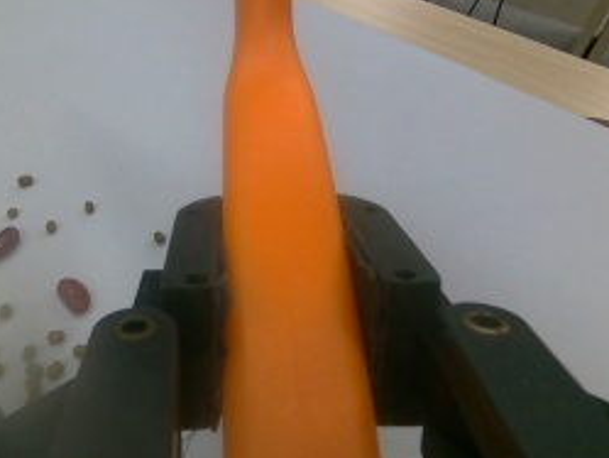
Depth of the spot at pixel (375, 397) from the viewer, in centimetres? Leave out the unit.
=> 8.1
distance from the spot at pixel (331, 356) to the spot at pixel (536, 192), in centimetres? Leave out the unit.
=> 19.7
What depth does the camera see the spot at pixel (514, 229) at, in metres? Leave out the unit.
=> 0.230
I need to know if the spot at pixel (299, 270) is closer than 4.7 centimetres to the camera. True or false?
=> false
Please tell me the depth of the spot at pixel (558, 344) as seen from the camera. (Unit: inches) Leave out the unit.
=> 7.7
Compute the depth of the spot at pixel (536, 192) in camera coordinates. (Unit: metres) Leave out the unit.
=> 0.246
